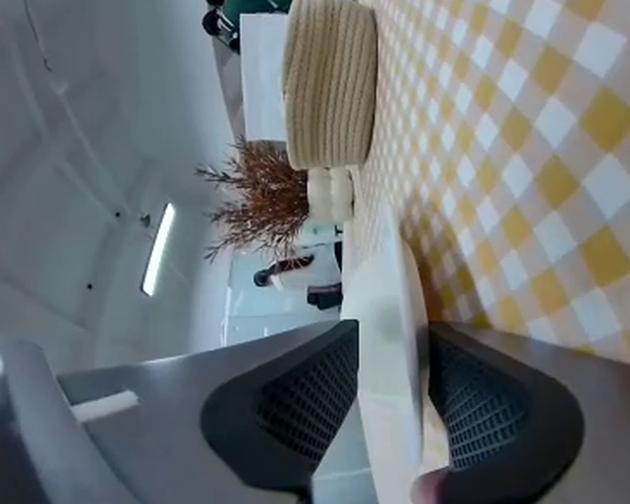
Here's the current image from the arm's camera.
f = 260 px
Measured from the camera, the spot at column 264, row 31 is 0.25 m away.
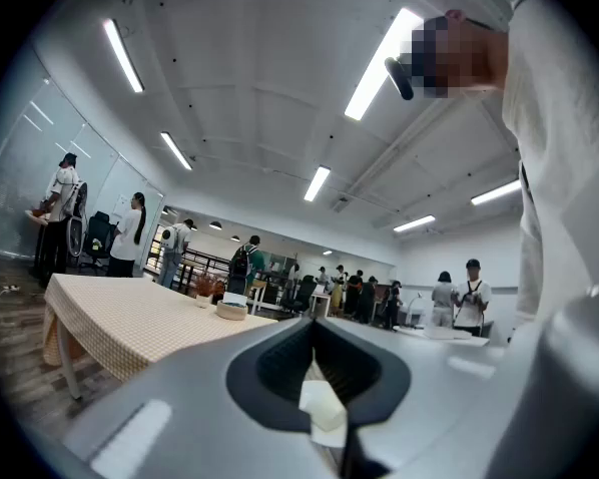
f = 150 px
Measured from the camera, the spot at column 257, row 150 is 3.36 m away.
